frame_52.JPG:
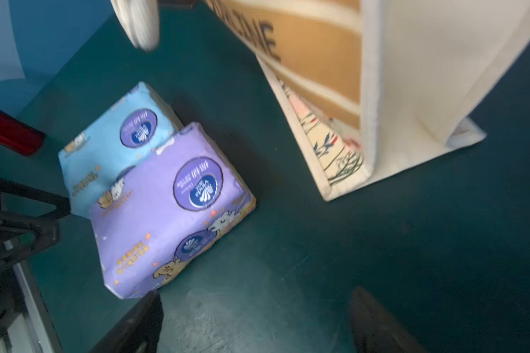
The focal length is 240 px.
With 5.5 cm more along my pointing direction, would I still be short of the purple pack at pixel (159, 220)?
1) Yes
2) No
1
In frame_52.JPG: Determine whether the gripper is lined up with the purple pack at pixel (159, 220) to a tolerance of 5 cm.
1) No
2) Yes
1
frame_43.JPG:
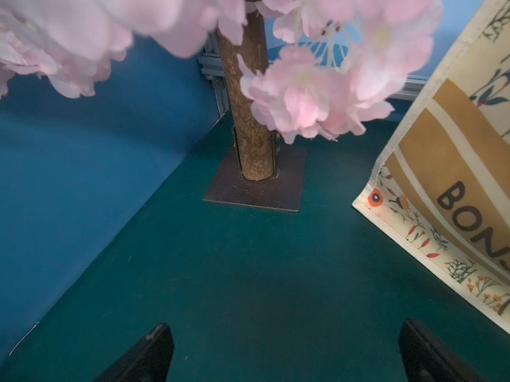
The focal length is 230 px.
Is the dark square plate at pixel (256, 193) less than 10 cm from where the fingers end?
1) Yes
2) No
2
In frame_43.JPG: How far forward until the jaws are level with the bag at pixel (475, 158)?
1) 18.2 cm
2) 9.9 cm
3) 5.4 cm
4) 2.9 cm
2
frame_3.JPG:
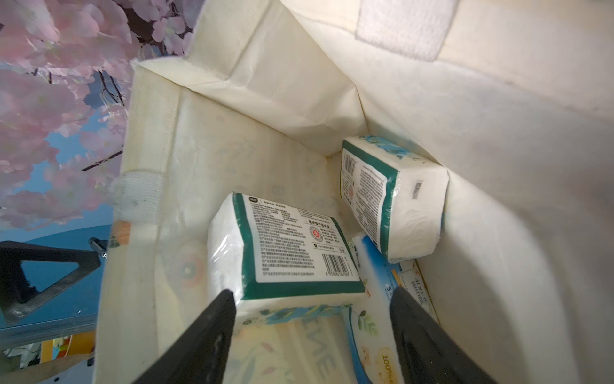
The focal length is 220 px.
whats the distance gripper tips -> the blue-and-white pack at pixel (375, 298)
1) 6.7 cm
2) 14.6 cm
2
